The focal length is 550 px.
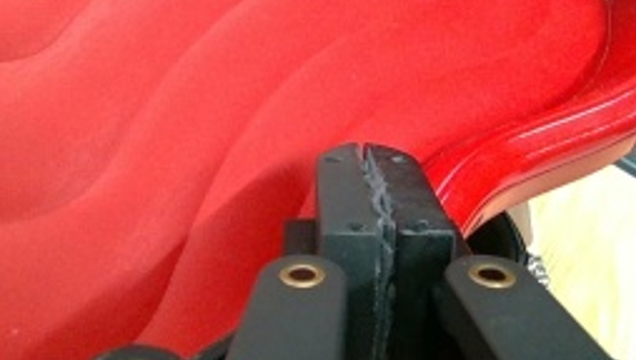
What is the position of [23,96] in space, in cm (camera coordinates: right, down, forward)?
(-7.5, -2.1, 13.6)

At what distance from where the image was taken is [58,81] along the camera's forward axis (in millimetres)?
139

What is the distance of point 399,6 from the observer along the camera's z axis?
16.9 cm

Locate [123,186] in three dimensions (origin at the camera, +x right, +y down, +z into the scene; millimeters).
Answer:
(-50, 2, 139)

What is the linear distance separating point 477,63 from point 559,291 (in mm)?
362

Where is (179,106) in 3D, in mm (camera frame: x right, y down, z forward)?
(-37, -20, 145)

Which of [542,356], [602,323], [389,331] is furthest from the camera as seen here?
[602,323]

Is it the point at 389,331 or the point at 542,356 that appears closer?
the point at 542,356

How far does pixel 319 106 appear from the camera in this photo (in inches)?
5.97

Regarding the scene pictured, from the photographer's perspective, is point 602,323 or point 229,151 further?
point 602,323

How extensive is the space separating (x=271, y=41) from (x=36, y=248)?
8.3 cm

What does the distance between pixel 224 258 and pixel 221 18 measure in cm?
6.9

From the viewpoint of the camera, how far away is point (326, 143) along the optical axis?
0.148 metres

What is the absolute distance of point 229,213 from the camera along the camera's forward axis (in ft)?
0.456

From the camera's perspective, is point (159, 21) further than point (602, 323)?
No

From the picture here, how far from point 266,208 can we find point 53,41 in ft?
0.235

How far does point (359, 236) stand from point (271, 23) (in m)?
0.094

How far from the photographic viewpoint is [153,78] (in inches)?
5.75

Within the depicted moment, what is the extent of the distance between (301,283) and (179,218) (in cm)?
7.5

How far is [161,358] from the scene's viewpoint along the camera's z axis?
61 mm

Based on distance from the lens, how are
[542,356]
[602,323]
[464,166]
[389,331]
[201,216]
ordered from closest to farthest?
[542,356]
[389,331]
[464,166]
[201,216]
[602,323]

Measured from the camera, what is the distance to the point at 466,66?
0.534ft

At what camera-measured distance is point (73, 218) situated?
13.5 cm
